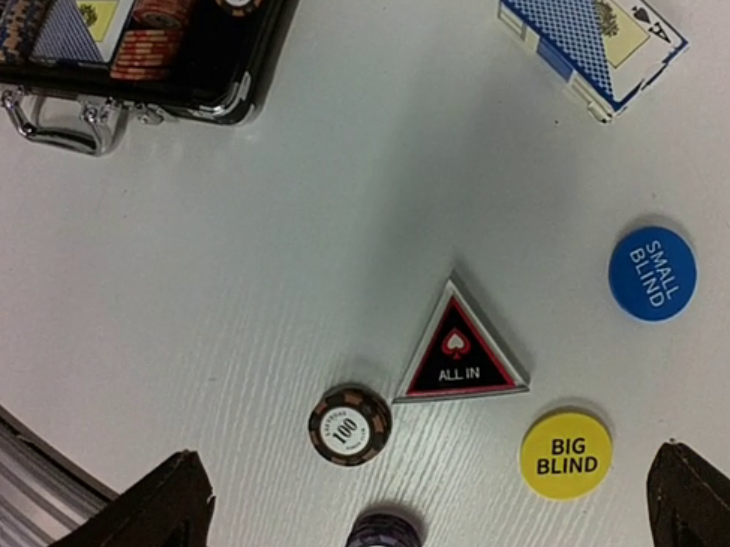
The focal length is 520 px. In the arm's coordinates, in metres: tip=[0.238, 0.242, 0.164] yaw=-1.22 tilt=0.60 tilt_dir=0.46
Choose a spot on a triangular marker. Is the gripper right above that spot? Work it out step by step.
Triangular marker: pixel (459, 360)
Spot straight below the gripper: (452, 372)
Gap right in the image ~ 0.003 m
Gap up in the image ~ 0.006 m
Image right, in the arm's axes = (cos(yaw), sin(yaw)) = (cos(-1.22), sin(-1.22)) = (0.344, -0.939)
Image up, in the arm's axes = (-sin(yaw), cos(yaw)) = (0.939, 0.344)
Move = gap right * image right + gap up * image up = 0.003 * (0.344, -0.939) + 0.006 * (0.939, 0.344) = (0.007, -0.001) m
Target = tip + move = (0.238, 0.242) + (0.007, -0.001) = (0.245, 0.241) m
Distance to move = sqrt(0.007**2 + (-0.001)**2) = 0.007 m
Lined up (within 0.02 m)? 0.007 < 0.02, so yes
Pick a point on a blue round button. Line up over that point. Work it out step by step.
Blue round button: pixel (652, 273)
Spot straight below the gripper: (452, 372)
Gap right in the image ~ 0.108 m
Gap up in the image ~ 0.047 m
Image right, in the arm's axes = (cos(yaw), sin(yaw)) = (cos(-1.22), sin(-1.22)) = (0.344, -0.939)
Image up, in the arm's axes = (-sin(yaw), cos(yaw)) = (0.939, 0.344)
Move = gap right * image right + gap up * image up = 0.108 * (0.344, -0.939) + 0.047 * (0.939, 0.344) = (0.081, -0.085) m
Target = tip + move = (0.238, 0.242) + (0.081, -0.085) = (0.319, 0.157) m
Distance to move = sqrt(0.081**2 + (-0.085)**2) = 0.117 m
Lined up to begin with (within 0.02 m)? 0.117 >= 0.02, so no
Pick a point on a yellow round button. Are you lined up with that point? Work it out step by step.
Yellow round button: pixel (568, 448)
Spot straight below the gripper: (452, 372)
Gap right in the image ~ 0.060 m
Gap up in the image ~ -0.044 m
Image right, in the arm's axes = (cos(yaw), sin(yaw)) = (cos(-1.22), sin(-1.22)) = (0.344, -0.939)
Image up, in the arm's axes = (-sin(yaw), cos(yaw)) = (0.939, 0.344)
Move = gap right * image right + gap up * image up = 0.060 * (0.344, -0.939) + (-0.044) * (0.939, 0.344) = (-0.021, -0.071) m
Target = tip + move = (0.238, 0.242) + (-0.021, -0.071) = (0.217, 0.171) m
Distance to move = sqrt((-0.021)**2 + (-0.071)**2) = 0.074 m
Lined up (within 0.02 m)? 0.074 >= 0.02, so no
